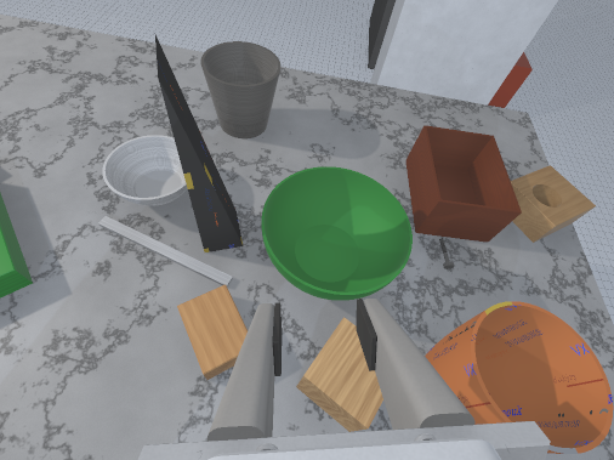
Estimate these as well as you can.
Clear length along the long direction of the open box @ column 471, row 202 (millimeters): 100 mm
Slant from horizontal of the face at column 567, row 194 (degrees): 1 deg
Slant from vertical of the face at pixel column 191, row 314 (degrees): 90 deg
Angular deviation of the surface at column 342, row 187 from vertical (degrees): 22 deg
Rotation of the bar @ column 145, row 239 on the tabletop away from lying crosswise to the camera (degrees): 24 deg
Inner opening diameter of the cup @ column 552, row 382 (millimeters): 66 mm
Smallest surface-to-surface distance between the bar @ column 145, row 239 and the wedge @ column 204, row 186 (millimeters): 11 mm
